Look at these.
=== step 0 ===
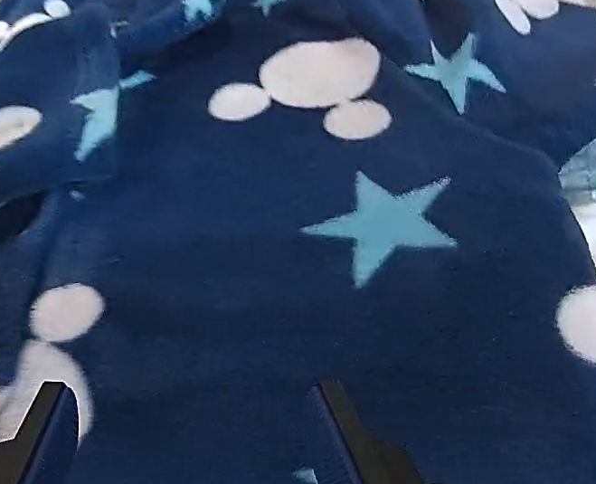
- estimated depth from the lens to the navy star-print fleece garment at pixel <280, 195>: 217 mm.
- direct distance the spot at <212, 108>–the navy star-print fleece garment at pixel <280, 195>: 73 mm.
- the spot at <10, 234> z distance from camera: 218 mm.
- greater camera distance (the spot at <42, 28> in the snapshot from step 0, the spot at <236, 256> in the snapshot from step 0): The spot at <42, 28> in the snapshot from step 0.
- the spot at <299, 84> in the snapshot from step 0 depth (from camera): 265 mm.
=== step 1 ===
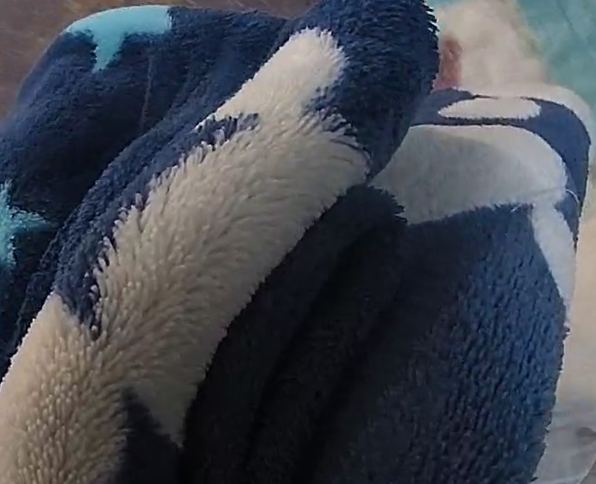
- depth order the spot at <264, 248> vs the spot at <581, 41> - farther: The spot at <581, 41>.
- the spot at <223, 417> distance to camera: 65 mm.
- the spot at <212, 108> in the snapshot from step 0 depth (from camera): 261 mm.
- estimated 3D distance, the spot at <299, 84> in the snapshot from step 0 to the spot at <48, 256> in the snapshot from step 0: 143 mm.
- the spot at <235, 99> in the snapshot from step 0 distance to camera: 265 mm.
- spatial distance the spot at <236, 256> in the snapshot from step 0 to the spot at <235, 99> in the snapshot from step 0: 100 mm.
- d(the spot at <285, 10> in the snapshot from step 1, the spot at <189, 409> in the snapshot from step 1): 601 mm.
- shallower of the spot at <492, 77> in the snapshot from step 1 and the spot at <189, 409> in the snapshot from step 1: The spot at <189, 409> in the snapshot from step 1.
